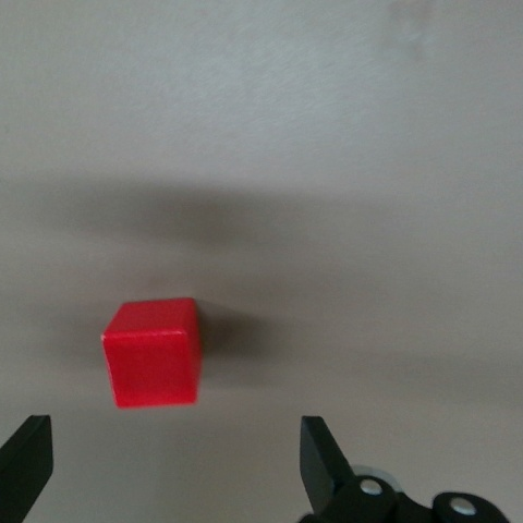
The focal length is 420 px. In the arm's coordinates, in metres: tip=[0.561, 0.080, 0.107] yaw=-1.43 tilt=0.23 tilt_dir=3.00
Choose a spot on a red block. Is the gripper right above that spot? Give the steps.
Red block: pixel (151, 352)
Where the gripper would land: (195, 329)
Gap right in the image ~ -0.023 m
Gap up in the image ~ -0.007 m
Image right, in the arm's axes = (cos(yaw), sin(yaw)) = (cos(-1.43), sin(-1.43)) = (0.140, -0.990)
Image up, in the arm's axes = (-sin(yaw), cos(yaw)) = (0.990, 0.140)
Move = gap right * image right + gap up * image up = -0.023 * (0.140, -0.990) + (-0.007) * (0.990, 0.140) = (-0.010, 0.022) m
Goal = tip + move = (0.561, 0.080) + (-0.010, 0.022) = (0.551, 0.102) m
Length of the move = sqrt((-0.010)**2 + 0.022**2) = 0.024 m
Lined up (within 0.02 m)? 0.024 >= 0.02, so no
